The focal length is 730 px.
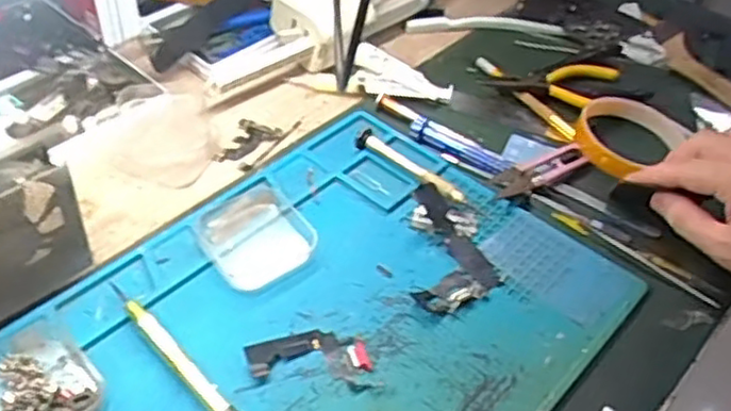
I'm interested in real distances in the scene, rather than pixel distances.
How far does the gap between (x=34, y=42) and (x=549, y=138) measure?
42.0 centimetres

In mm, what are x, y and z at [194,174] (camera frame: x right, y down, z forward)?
(-122, -22, 517)

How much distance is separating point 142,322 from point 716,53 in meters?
0.523

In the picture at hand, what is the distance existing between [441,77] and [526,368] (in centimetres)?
27.5

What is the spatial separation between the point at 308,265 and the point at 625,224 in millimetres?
218

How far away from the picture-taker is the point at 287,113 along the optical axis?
57.0 centimetres

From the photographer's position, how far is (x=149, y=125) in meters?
0.539

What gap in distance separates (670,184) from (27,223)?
39.2 centimetres

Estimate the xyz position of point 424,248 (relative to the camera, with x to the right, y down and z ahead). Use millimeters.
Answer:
(38, 28, 472)

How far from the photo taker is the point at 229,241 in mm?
464

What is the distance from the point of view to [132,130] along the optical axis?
1.753 ft

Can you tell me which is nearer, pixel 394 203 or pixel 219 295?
pixel 219 295

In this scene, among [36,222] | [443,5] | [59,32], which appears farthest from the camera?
[443,5]

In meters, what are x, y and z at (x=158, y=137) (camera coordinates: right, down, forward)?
(-0.152, -0.049, 0.532)

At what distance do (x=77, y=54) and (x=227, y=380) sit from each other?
0.316 m

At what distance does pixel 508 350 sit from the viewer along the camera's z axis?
0.418 m

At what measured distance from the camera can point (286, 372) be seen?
40.2 cm

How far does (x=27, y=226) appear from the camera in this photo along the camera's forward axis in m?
0.399

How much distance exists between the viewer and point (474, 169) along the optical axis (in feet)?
1.728

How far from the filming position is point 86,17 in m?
0.605

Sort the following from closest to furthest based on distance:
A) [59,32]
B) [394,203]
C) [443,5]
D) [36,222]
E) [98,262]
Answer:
[36,222] < [98,262] < [394,203] < [59,32] < [443,5]

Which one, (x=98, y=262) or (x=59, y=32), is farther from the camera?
(x=59, y=32)
